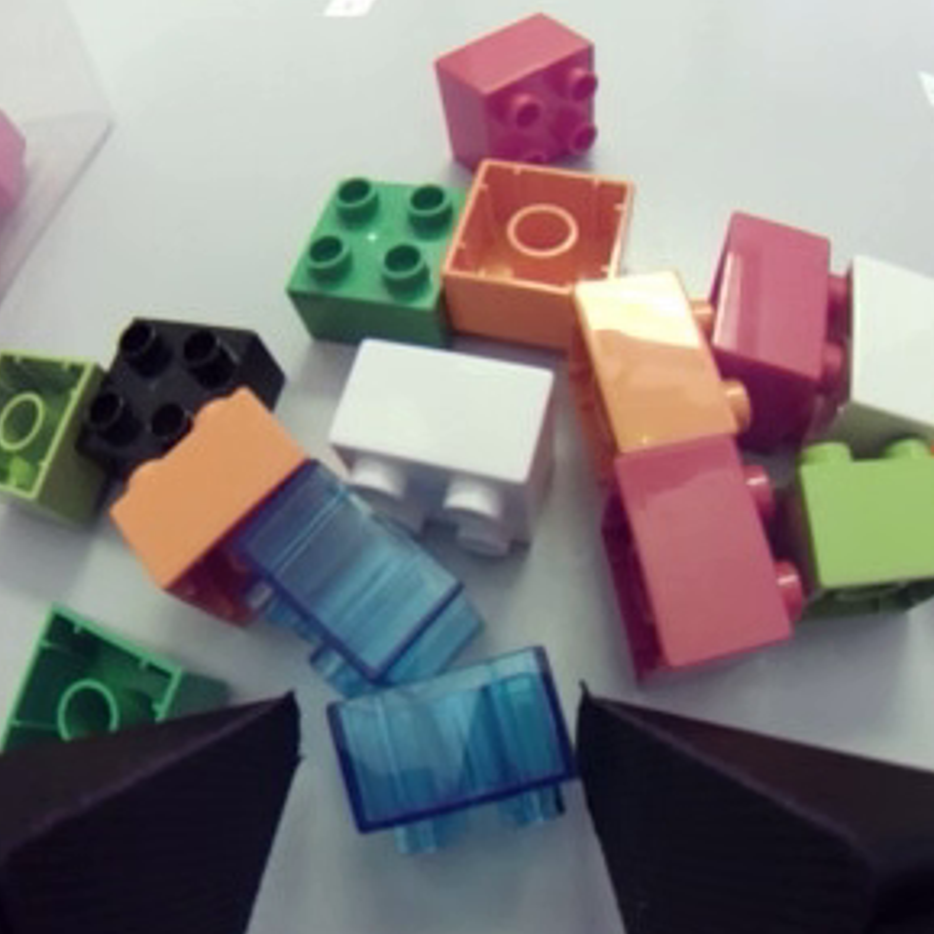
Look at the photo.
Give me the longest visible dimension of the translucent blue brick. Give it in cm. A rough figure will do. Format: JSON
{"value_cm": 3}

